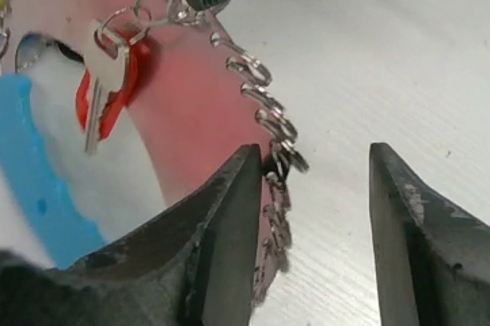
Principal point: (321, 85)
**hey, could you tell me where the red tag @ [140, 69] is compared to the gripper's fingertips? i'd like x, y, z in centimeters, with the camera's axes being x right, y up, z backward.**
(-5.8, 2.4, -2.6)

